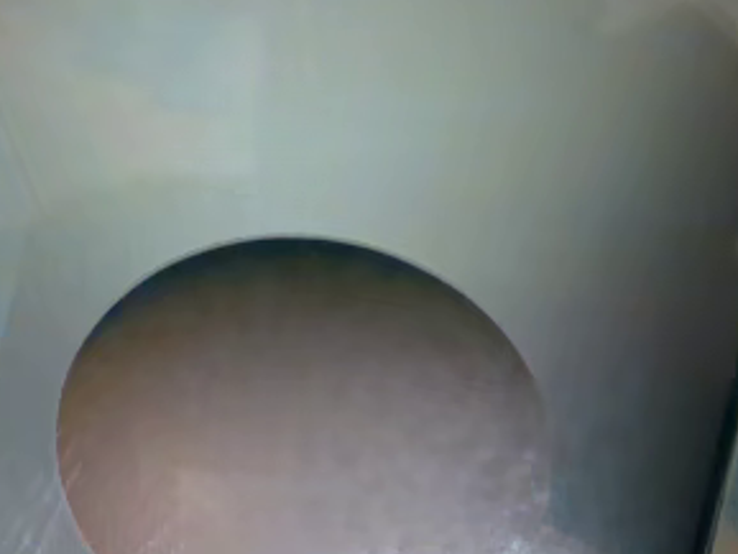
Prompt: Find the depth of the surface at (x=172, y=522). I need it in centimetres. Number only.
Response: 8.6

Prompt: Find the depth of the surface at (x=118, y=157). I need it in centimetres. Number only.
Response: 7.1

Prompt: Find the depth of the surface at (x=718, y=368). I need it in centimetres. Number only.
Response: 7.9

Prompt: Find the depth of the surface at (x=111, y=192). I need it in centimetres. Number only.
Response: 7.3

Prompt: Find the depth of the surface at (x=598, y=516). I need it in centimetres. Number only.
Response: 8.4

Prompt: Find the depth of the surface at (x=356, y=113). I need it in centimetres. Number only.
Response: 7.0

